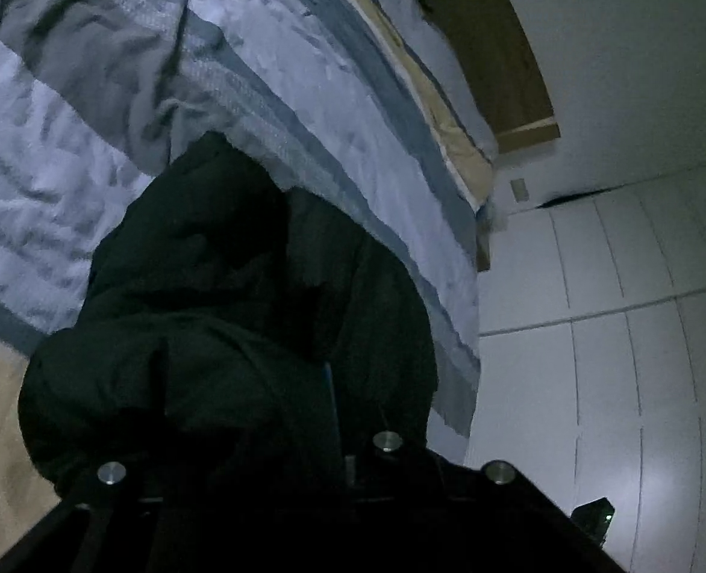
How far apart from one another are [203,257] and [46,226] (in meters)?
0.132

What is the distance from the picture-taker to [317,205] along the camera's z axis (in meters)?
0.383

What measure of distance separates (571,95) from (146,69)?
185.7 cm

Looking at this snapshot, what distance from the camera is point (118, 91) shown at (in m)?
0.270

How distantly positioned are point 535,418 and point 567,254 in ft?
2.928

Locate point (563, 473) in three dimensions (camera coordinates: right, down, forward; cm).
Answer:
(88.1, 75.8, 120.1)

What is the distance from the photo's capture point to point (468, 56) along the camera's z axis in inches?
53.42

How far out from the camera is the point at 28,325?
188 mm

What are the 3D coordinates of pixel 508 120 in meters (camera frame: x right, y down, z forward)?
(0.783, -0.798, 1.586)

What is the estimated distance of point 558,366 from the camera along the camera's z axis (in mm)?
1508

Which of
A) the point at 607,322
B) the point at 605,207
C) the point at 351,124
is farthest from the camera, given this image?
the point at 605,207

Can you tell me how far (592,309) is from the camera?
1.537 metres

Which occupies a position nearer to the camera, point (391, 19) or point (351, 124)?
point (351, 124)

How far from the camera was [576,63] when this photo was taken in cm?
127.1

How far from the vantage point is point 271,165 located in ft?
1.494

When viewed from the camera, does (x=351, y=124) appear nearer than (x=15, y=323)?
No

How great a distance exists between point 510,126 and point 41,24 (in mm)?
1864

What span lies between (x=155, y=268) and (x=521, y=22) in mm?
1730

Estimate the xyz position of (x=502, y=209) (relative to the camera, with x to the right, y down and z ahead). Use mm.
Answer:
(941, -464, 2155)

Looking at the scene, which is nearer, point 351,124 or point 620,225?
point 351,124

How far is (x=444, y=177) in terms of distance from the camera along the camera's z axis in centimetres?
117.2

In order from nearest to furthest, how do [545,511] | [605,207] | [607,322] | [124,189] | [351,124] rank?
[545,511] < [124,189] < [351,124] < [607,322] < [605,207]

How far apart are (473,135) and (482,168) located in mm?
141
